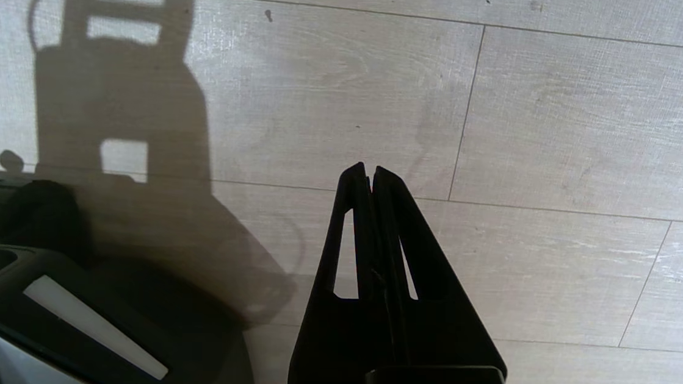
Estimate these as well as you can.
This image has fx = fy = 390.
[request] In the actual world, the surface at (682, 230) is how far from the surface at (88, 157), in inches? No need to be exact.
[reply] 28 inches or so.
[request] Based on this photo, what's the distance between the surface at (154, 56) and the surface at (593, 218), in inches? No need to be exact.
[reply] About 21 inches.
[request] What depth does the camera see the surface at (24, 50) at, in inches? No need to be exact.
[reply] It's 16 inches away.
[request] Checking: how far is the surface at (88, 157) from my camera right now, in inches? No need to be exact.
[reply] The camera is 17 inches from the surface at (88, 157).
